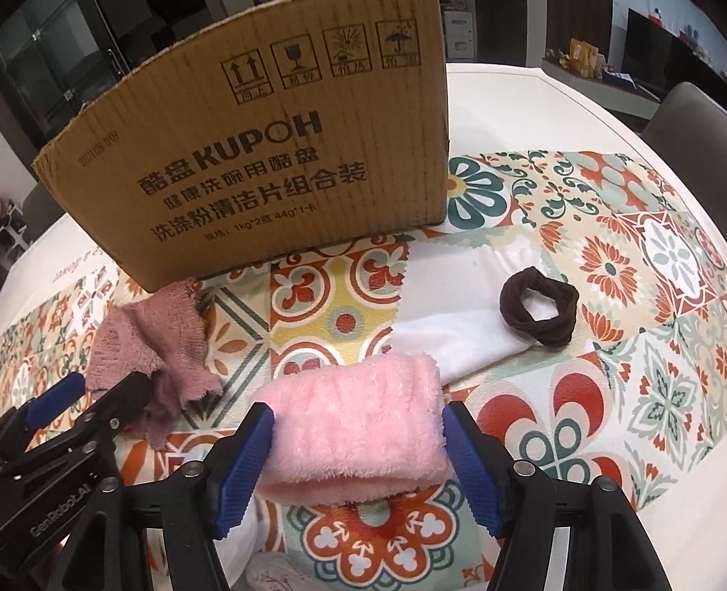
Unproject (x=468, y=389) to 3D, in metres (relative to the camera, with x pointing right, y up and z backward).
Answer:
(0.051, -0.045, -0.139)

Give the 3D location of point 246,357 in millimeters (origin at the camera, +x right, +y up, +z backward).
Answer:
(-68, -35, -168)

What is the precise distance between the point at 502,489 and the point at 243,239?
0.182m

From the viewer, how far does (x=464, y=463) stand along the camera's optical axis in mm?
83

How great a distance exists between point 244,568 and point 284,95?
0.209 m

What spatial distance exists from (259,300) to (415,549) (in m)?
0.166

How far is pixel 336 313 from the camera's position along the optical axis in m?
0.174

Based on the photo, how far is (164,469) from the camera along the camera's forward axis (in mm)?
135

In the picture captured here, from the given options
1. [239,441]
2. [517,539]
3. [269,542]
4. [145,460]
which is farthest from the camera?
[145,460]

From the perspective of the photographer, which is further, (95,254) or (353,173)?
(95,254)

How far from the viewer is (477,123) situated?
27.4 centimetres

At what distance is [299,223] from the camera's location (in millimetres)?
178

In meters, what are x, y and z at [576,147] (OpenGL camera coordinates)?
(0.220, 0.160, -0.240)

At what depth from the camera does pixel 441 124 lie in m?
0.133

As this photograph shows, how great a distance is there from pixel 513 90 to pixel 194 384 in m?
0.488

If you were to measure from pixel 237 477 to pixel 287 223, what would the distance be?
0.140m

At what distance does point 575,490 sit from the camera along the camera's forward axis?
0.061 m

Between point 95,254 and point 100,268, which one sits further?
point 95,254

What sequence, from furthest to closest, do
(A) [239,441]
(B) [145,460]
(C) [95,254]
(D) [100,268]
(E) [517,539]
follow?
1. (C) [95,254]
2. (D) [100,268]
3. (B) [145,460]
4. (A) [239,441]
5. (E) [517,539]

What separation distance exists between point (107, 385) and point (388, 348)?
0.172 metres

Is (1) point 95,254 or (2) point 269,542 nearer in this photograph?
(2) point 269,542

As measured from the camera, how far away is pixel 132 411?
10.8 centimetres

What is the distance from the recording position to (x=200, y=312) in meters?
0.192
